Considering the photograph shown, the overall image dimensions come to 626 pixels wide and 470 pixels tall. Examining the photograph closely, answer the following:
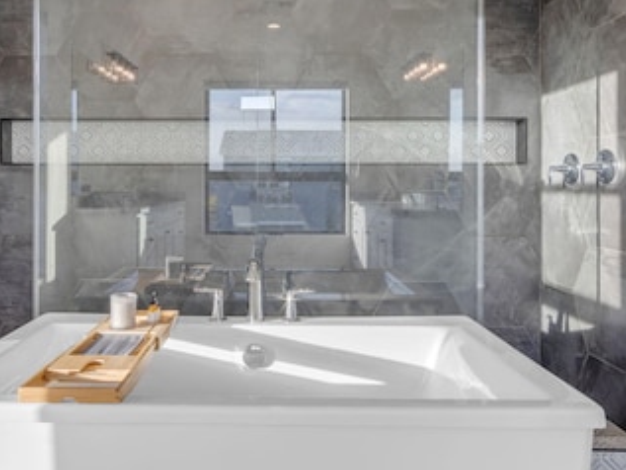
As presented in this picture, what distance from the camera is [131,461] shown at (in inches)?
58.2

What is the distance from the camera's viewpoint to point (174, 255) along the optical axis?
99.7 inches

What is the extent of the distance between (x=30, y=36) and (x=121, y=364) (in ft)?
7.55

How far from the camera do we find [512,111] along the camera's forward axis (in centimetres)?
351

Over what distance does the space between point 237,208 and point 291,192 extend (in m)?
0.20

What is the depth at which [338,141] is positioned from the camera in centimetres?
250

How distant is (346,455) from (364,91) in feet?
4.54

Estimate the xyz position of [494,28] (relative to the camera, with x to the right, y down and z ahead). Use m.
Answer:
(0.89, -1.02, 3.47)

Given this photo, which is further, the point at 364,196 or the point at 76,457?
the point at 364,196

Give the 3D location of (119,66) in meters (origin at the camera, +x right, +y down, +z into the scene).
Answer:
(-0.69, -0.60, 2.44)

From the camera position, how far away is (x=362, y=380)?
7.96 feet

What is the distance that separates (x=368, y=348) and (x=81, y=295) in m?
1.03

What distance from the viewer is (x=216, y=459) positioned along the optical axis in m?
1.49

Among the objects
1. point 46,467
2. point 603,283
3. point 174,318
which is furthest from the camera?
point 603,283

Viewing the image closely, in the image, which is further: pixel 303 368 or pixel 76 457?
pixel 303 368

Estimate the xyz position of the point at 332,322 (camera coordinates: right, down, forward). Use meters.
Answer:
(0.06, 0.30, 2.49)

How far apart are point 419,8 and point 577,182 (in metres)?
1.19

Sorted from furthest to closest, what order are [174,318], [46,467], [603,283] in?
[603,283] → [174,318] → [46,467]

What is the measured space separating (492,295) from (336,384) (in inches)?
55.4

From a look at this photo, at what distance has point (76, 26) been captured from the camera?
241cm

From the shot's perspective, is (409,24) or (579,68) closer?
(409,24)

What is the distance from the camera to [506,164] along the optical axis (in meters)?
3.53

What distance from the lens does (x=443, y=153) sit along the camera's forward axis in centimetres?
254
